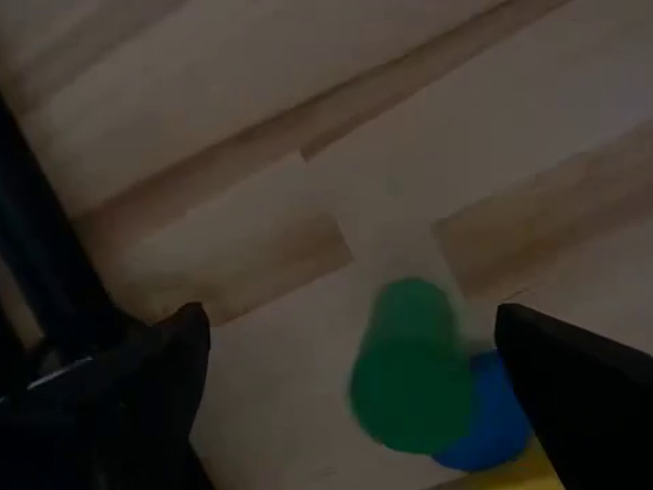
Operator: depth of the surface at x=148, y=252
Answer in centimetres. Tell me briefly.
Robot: From the viewpoint of this photo, the surface at x=148, y=252 is 17.8 centimetres away.
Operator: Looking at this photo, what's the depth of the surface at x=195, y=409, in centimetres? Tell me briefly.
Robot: The distance between the lens and the surface at x=195, y=409 is 9.8 centimetres.
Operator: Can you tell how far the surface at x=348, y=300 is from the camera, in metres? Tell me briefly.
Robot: The camera is separated from the surface at x=348, y=300 by 0.164 metres.
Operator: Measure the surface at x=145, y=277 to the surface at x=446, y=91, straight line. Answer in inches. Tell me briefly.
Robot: The distance from the surface at x=145, y=277 to the surface at x=446, y=91 is 5.3 inches.
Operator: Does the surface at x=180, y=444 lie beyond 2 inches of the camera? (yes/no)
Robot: Yes.
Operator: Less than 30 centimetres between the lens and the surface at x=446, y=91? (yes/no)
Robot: Yes.
